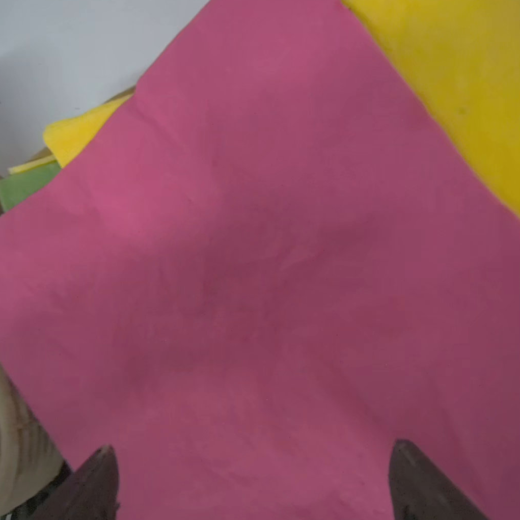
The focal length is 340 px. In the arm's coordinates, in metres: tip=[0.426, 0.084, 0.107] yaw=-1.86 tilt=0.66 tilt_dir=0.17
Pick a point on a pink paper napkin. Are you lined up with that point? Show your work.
Pink paper napkin: pixel (276, 269)
Where the gripper would land if it went straight down: (267, 425)
Offset right in the picture ≈ 0.005 m
Offset up in the picture ≈ 0.055 m
Picture right, in the arm's axes = (cos(yaw), sin(yaw)) = (cos(-1.86), sin(-1.86)) = (-0.285, -0.958)
Picture up, in the arm's axes = (-sin(yaw), cos(yaw)) = (0.958, -0.285)
Move = offset right * picture right + offset up * picture up = 0.005 * (-0.285, -0.958) + 0.055 * (0.958, -0.285) = (0.051, -0.020) m
New position = tip + move = (0.426, 0.084) + (0.051, -0.020) = (0.477, 0.064) m
Length of the move = sqrt(0.051^2 + (-0.020)^2) = 0.055 m
Lined up (within 0.02 m)? 0.055 >= 0.02, so no
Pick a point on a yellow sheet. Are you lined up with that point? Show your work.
Yellow sheet: pixel (487, 110)
Where the gripper would land if it went straight down: (267, 425)
Offset right in the picture ≈ 0.077 m
Offset up in the picture ≈ 0.102 m
Picture right, in the arm's axes = (cos(yaw), sin(yaw)) = (cos(-1.86), sin(-1.86)) = (-0.285, -0.958)
Picture up, in the arm's axes = (-sin(yaw), cos(yaw)) = (0.958, -0.285)
Move = offset right * picture right + offset up * picture up = 0.077 * (-0.285, -0.958) + 0.102 * (0.958, -0.285) = (0.076, -0.103) m
New position = tip + move = (0.426, 0.084) + (0.076, -0.103) = (0.502, -0.019) m
Length of the move = sqrt(0.076^2 + (-0.103)^2) = 0.128 m
Lined up (within 0.02 m)? 0.128 >= 0.02, so no
